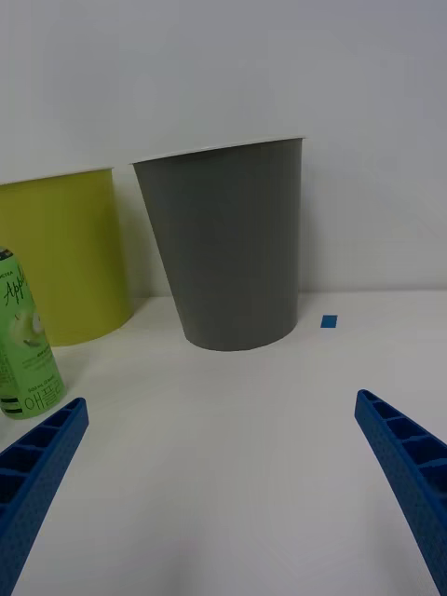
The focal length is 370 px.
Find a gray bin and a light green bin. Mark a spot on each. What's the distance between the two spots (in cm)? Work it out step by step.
Gray bin: at (234, 250), depth ≈ 38.8 cm
Light green bin: at (71, 257), depth ≈ 48.1 cm
Difference in the image plane ≈ 21.2 cm
Depth difference = 48.1 - 38.8 = 9.3 cm
Straight-line distance = √(difference in the image plane² + depth difference²) = √(21.2² + 9.3²) = 23.2 cm
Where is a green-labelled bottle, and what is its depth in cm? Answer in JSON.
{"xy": [24, 340], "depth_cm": 35.1}
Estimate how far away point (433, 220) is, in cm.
49.0
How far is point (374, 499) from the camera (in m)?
0.24
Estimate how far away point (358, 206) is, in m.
0.51
